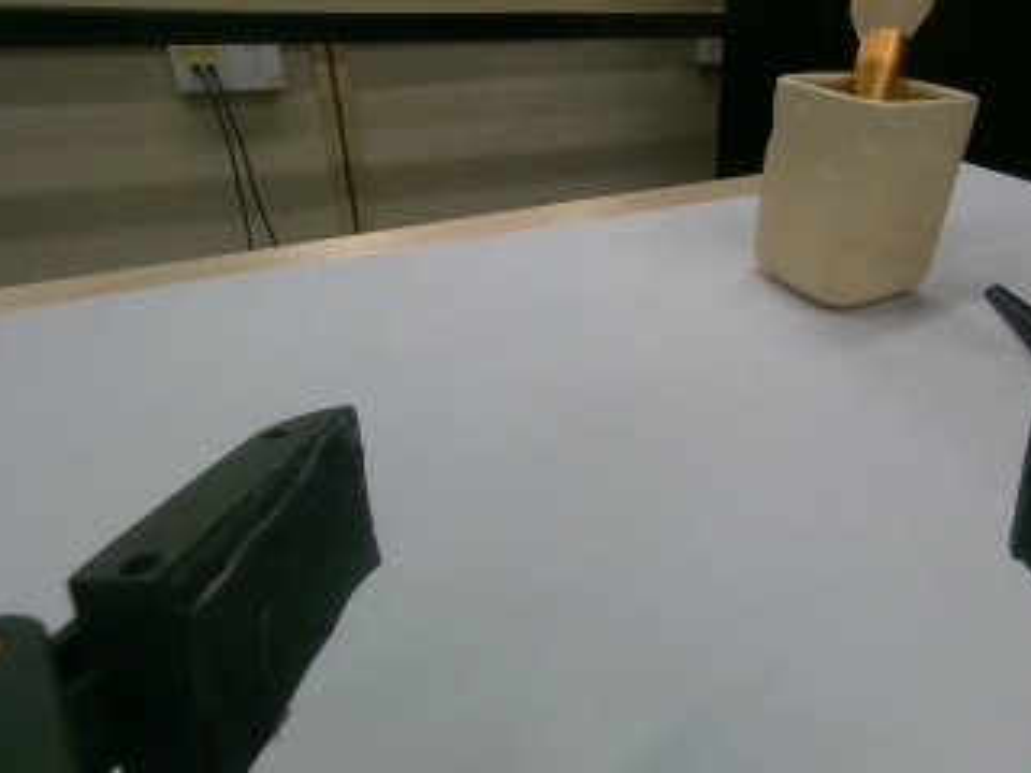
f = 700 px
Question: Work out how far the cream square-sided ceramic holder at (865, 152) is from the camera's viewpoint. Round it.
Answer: 33 centimetres.

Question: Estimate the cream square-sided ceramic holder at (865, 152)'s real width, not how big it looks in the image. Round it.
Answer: 10 centimetres.

